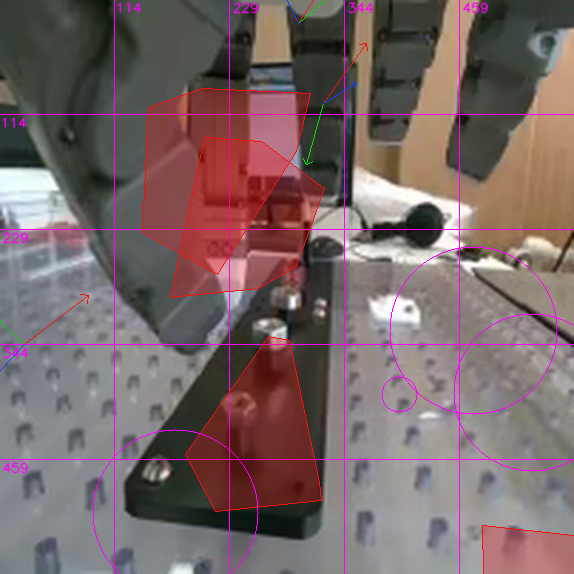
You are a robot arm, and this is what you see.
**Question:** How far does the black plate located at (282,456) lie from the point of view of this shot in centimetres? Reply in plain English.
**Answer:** Close to 15.2 centimeters.

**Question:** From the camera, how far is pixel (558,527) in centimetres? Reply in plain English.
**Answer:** 13.2 centimeters from the camera.

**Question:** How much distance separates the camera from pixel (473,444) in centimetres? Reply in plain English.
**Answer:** I'd say 17.2 centimeters.

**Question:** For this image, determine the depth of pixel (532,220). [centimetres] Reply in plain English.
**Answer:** 265.9 centimeters or so.

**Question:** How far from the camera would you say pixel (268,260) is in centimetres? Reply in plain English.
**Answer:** Roughly 52.1 centimeters.

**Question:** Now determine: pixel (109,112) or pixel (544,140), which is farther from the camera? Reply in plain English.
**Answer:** It's pixel (544,140).

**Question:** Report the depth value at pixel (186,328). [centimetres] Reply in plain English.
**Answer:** Close to 10.3 centimeters.

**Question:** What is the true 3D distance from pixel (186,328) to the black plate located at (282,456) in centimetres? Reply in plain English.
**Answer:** Roughly 6.8 centimeters in a straight line.

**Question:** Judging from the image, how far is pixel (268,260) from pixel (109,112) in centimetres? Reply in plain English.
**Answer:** About 45.7 centimeters.

